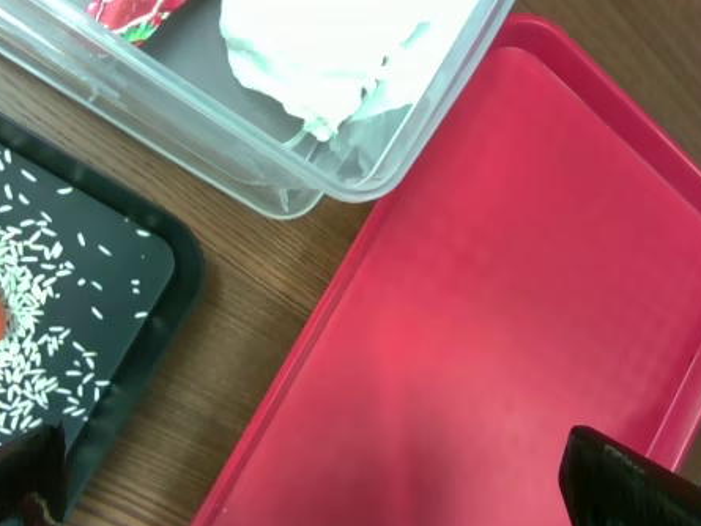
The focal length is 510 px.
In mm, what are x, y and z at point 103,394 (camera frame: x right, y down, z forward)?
(-120, 64, 238)

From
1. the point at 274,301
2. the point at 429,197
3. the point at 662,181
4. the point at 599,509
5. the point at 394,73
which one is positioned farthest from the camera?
the point at 662,181

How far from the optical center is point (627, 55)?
0.356 meters

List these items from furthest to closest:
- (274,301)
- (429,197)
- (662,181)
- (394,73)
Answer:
(662,181), (429,197), (274,301), (394,73)

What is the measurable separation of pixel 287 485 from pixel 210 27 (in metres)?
0.242

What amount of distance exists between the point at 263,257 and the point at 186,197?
5.0cm

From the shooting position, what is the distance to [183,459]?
0.257 m

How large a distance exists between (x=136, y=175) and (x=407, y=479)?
22.9 cm

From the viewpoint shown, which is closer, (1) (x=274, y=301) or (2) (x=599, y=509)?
(2) (x=599, y=509)

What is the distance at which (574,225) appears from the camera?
1.124 feet

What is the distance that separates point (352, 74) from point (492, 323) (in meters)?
0.177

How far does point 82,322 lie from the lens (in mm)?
233

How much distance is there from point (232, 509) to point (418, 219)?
190 mm

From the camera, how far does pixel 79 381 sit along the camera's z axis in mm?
234

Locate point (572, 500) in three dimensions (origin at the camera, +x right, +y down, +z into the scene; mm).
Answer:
(40, 43, 94)

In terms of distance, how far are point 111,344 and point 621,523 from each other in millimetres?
223

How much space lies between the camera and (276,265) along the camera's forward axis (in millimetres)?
270

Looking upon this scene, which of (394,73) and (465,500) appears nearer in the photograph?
(394,73)

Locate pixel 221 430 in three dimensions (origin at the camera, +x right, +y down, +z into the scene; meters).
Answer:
(-0.069, 0.089, 0.264)

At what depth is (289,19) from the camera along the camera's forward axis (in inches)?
8.70

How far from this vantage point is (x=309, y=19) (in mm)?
221

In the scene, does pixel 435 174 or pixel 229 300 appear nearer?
pixel 229 300

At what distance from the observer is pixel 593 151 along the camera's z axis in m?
0.345
